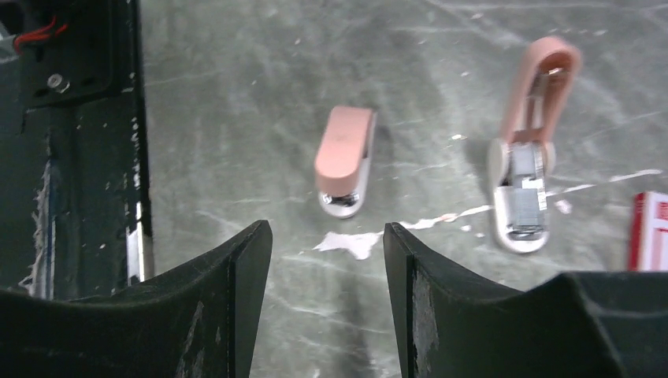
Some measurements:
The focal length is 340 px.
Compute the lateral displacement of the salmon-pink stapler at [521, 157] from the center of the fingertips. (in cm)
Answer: Right: 10.8cm
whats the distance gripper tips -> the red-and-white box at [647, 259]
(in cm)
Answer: 17.6cm
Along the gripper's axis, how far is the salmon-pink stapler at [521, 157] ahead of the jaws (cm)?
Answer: 5.6cm
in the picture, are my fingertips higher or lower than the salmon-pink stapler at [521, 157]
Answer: Lower
